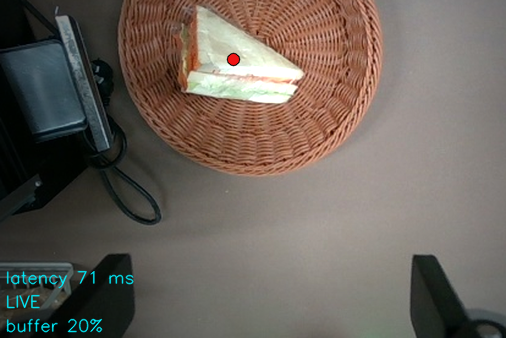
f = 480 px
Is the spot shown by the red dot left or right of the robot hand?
Left.
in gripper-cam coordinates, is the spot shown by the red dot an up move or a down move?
Up.
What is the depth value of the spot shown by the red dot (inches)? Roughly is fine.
19 in.
